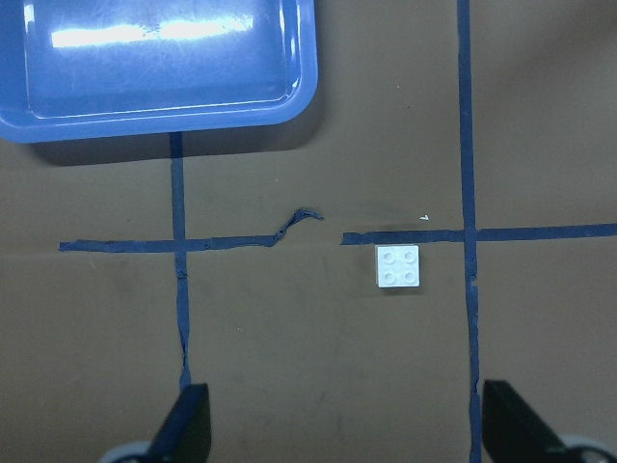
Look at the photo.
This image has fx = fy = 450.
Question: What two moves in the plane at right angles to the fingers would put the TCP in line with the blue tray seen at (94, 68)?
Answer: 0.19 m to the left / 0.17 m up.

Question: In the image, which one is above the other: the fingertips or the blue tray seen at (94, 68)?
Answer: The blue tray seen at (94, 68).

